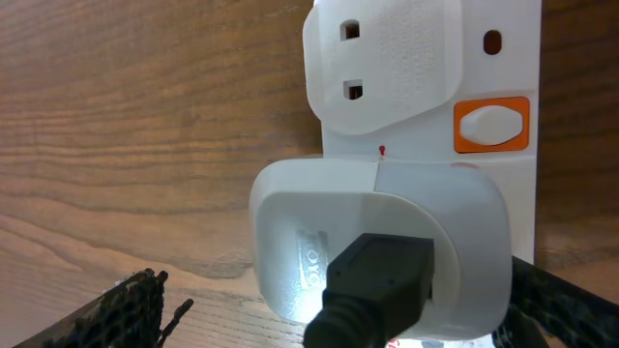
**Find the distance between the orange-framed switch located at x=493, y=126 and the camera. [centimeters]**
The estimated depth of the orange-framed switch located at x=493, y=126 from the camera is 9.2 cm.

**Find the distance between the white adapter located at x=289, y=222 and the camera. [centimeters]**
The estimated depth of the white adapter located at x=289, y=222 from the camera is 8.5 cm.

**Find the distance between the surface at x=143, y=217 and the camera. [centimeters]**
The estimated depth of the surface at x=143, y=217 from the camera is 18.9 cm.

